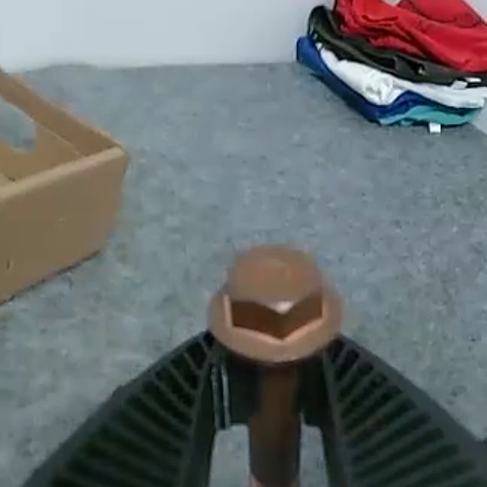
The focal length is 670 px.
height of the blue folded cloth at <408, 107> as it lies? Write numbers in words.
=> Three centimetres.
